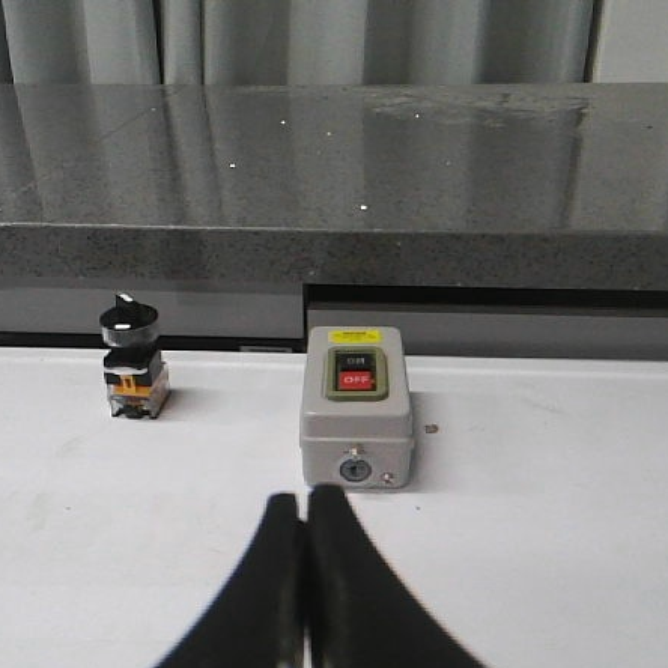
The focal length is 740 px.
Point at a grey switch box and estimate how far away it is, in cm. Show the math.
Position in the image: (355, 405)
Edges: (301, 407), (409, 407)
Size in pixels = 409 - 301 = 108 px
Real size ~ 5.6 cm
Distance from the camera = focal length * real size / size in pixels = 740 * 5.6 / 108 = 38.4 cm
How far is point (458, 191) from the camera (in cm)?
56.3
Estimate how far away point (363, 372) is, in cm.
40.9
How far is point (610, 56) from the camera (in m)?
1.01
